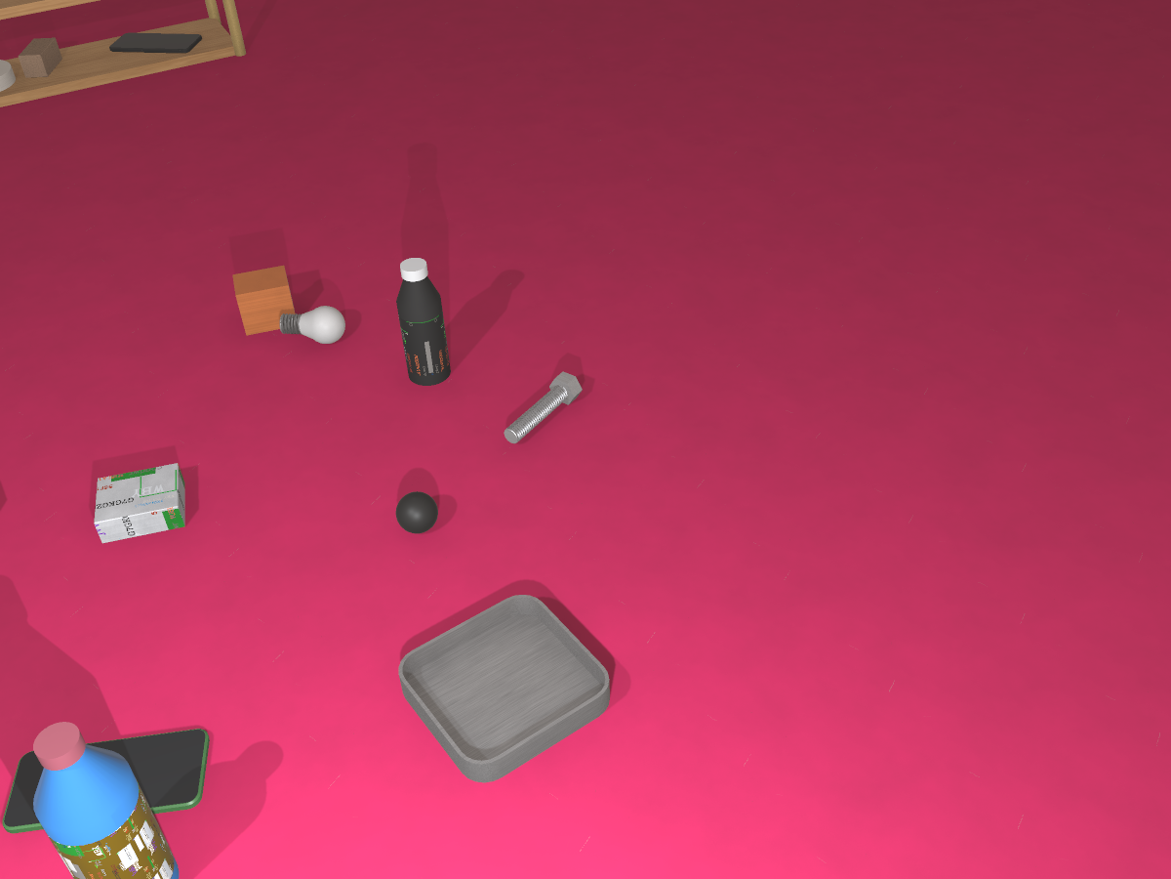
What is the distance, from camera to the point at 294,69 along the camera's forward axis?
7.030 ft

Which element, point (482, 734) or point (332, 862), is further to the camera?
point (482, 734)

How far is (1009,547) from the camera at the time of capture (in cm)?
115.2

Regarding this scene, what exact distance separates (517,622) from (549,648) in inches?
1.74

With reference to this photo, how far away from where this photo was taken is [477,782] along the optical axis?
0.967 m

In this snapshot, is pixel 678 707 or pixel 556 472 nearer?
pixel 678 707

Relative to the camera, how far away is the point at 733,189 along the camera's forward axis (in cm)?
173.3

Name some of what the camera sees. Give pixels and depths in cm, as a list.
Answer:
- ball (417, 512): 116.8 cm
- bolt (545, 406): 131.4 cm

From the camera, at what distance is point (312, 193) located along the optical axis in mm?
1770

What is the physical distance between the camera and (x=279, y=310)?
1.475 m

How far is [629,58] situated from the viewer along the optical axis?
6.986 ft

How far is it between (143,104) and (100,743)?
4.583 feet

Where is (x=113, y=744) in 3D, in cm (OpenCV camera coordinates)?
(-40.5, 26.2, 99.9)

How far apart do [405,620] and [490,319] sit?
0.506 meters

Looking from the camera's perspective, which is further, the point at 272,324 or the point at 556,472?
the point at 272,324

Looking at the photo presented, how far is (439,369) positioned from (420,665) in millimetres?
434

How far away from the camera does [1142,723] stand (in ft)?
3.244

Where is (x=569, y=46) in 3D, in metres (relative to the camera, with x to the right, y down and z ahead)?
(-0.030, -0.736, 2.182)
